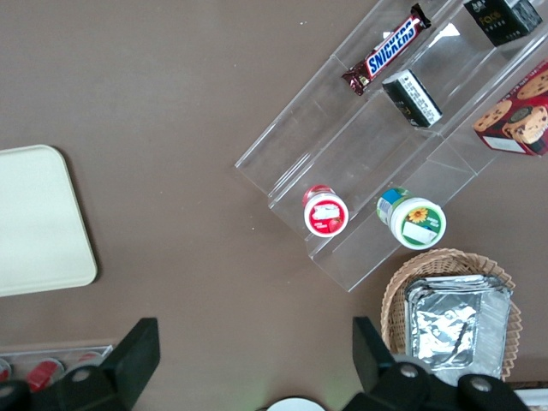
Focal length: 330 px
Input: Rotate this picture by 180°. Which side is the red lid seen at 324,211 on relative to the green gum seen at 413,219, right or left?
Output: Right.
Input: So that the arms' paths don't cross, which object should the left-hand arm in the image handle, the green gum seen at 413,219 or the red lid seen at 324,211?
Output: The red lid.
